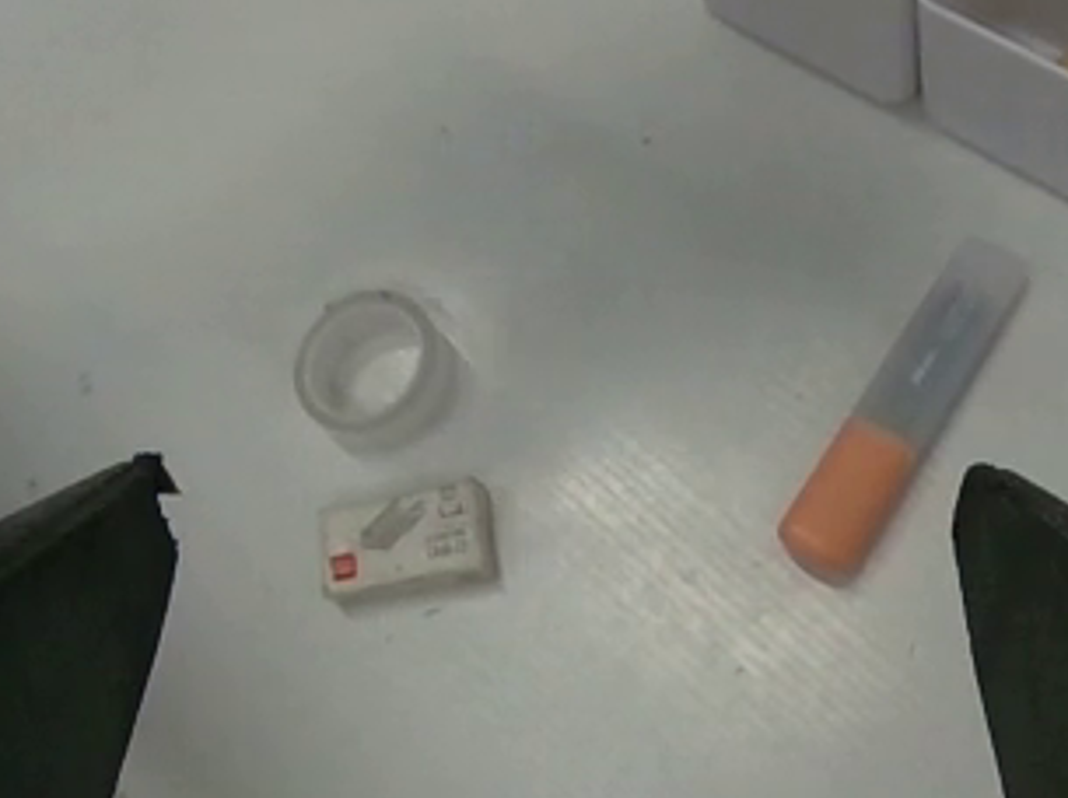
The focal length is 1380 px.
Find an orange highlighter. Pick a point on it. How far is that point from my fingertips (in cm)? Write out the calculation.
Where the fingertips would meet: pixel (557, 500), depth: about 14.9 cm
Orange highlighter: pixel (849, 498), depth: about 41.0 cm
Forward = object depth - fingertip depth = 41.0 - 14.9 = 26.1 cm
Right of the fingertips: about 7.6 cm
Down from the fingertips: about 3.3 cm
Distance = sqrt(forward^2 + right^2 + down^2) = sqrt(26.1^2 + 7.6^2 + 3.3^2) = 27.4 cm
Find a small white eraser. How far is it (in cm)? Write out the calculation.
Location: (421, 540)
Edge pixels: (325, 556), (491, 529)
Size in pixels = sqrt((491 - 325)^2 + (556 - 529)^2) = 168 px
True size: about 5.5 cm
Distance = focal length * true size / size in pixels = 1380 * 5.5 / 168 = 45.2 cm
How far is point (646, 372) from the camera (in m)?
0.456
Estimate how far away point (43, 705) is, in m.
0.117
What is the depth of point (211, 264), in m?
0.510
